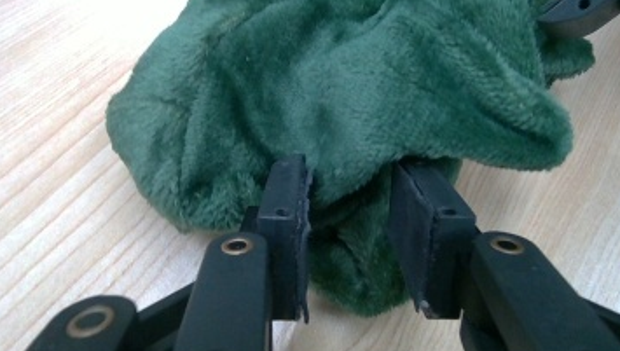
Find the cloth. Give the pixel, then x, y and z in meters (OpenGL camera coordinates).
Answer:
(351, 86), at (0.012, 0.025, -0.105)

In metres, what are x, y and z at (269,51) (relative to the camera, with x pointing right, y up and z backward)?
(-0.012, 0.039, -0.117)

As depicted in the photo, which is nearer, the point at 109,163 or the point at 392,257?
the point at 392,257

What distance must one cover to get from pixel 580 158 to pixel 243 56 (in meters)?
0.140

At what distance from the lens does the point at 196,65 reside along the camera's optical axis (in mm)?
113

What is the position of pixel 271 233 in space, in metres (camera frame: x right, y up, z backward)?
(-0.007, -0.011, -0.073)

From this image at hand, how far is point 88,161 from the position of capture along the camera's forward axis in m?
0.150

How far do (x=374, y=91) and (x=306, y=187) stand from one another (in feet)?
0.110

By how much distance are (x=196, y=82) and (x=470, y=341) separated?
0.096 metres

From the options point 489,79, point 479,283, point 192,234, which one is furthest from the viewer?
point 192,234

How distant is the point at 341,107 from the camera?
0.105 m

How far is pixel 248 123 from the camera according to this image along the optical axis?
0.371 feet

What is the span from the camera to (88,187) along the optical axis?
0.145 meters

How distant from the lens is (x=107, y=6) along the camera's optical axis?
186 mm

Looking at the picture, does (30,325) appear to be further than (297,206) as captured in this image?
Yes

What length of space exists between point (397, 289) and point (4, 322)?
0.416 feet

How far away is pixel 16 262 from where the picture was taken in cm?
13.3

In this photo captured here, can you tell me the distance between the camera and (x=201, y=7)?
130mm
